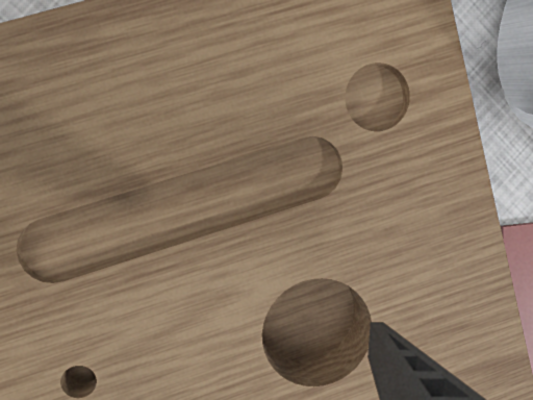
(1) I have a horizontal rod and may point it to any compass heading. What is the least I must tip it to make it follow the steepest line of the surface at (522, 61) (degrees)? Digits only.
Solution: 90
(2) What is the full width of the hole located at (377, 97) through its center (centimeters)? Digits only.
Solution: 2.0
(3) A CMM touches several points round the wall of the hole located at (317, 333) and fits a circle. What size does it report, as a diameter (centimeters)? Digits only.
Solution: 3.5
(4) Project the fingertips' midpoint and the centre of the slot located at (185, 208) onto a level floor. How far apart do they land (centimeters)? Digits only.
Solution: 2.6
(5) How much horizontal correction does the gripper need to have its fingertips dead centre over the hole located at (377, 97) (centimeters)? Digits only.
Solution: 8.2
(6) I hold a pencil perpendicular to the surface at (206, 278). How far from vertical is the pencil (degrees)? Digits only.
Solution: 0
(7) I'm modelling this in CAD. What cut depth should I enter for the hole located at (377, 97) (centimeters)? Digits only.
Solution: 0.5
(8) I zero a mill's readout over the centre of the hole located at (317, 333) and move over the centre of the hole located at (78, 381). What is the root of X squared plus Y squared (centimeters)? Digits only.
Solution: 7.2
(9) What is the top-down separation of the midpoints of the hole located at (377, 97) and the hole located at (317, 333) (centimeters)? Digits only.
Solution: 7.4
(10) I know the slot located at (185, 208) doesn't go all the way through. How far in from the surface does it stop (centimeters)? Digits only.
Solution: 0.4
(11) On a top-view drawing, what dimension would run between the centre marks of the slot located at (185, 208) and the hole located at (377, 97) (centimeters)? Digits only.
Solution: 6.5
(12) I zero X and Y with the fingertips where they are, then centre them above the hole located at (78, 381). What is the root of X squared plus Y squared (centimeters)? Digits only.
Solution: 3.9
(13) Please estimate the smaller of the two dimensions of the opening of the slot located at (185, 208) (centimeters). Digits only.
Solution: 1.9
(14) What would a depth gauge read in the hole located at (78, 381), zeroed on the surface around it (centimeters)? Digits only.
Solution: 1.0
